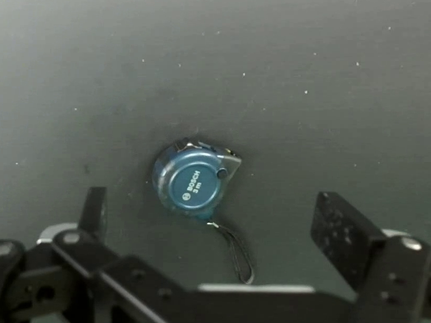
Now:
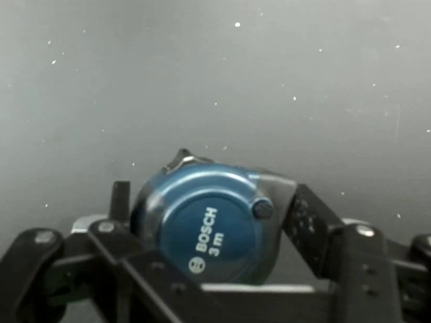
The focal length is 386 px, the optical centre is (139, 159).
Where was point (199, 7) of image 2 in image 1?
out of view
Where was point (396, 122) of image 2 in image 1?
out of view
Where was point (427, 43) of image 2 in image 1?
out of view
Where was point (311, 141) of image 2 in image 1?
[288, 13]
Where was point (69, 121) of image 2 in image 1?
[80, 32]
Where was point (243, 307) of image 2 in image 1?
on the gripper
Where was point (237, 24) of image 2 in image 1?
out of view
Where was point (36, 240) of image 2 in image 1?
on the gripper
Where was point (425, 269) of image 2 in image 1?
on the gripper
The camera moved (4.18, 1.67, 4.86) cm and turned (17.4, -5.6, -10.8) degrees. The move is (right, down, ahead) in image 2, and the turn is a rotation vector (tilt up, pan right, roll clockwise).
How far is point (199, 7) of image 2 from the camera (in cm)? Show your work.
In image 1: out of view, so can't triangulate
Depth ≈ 24.7 cm
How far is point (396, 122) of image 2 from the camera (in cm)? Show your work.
In image 1: out of view, so can't triangulate
Depth ≈ 24.7 cm
